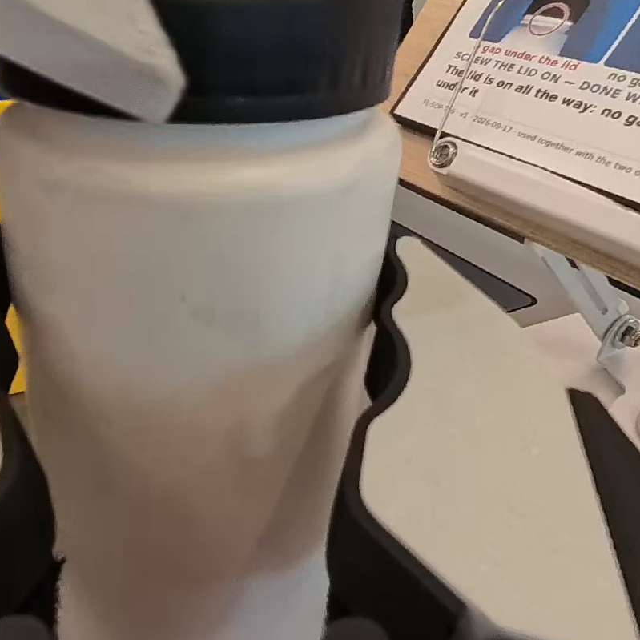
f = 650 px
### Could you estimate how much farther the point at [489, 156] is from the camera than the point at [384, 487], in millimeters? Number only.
180

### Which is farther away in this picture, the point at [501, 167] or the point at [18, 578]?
point at [501, 167]

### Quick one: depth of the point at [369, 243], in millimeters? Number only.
106

